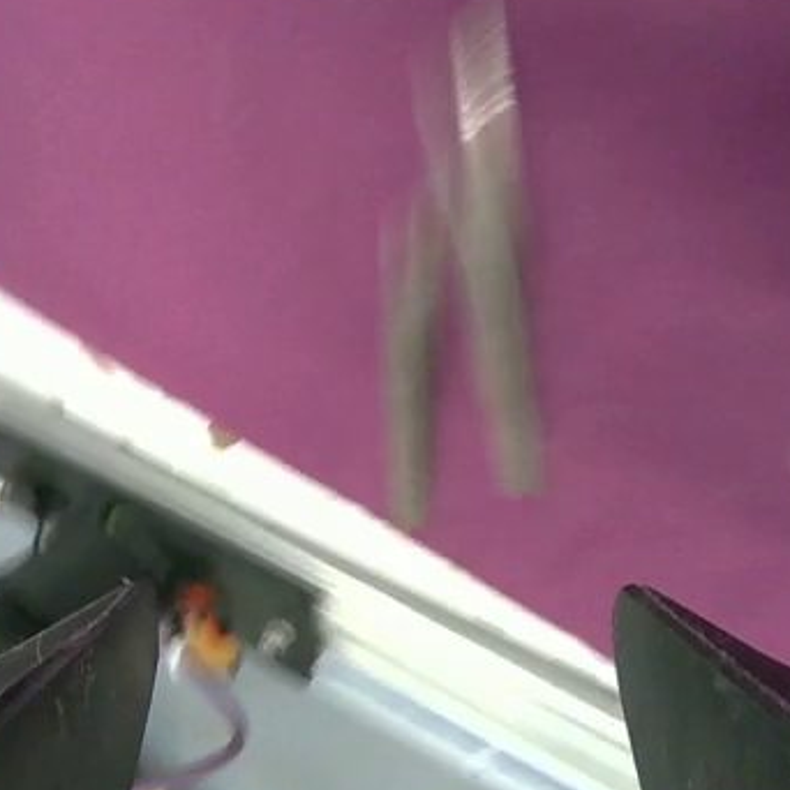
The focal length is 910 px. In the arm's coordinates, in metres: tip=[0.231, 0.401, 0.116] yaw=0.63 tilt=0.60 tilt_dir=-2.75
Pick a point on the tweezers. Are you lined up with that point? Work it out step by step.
Tweezers: at (463, 211)
Spot straight below the gripper: (624, 332)
Offset right in the image ≈ -0.042 m
Offset up in the image ≈ 0.020 m
Image right, in the arm's axes = (cos(yaw), sin(yaw)) = (cos(0.63), sin(0.63)) = (0.808, 0.589)
Image up, in the arm's axes = (-sin(yaw), cos(yaw)) = (-0.589, 0.808)
Move = offset right · image right + offset up · image up = -0.042 · (0.808, 0.589) + 0.020 · (-0.589, 0.808) = (-0.046, -0.009) m
Goal = tip + move = (0.231, 0.401) + (-0.046, -0.009) = (0.185, 0.392) m
Distance to move = √((-0.046)² + (-0.009)²) = 0.047 m
Lined up (within 0.02 m)? 0.047 ≥ 0.02, so no
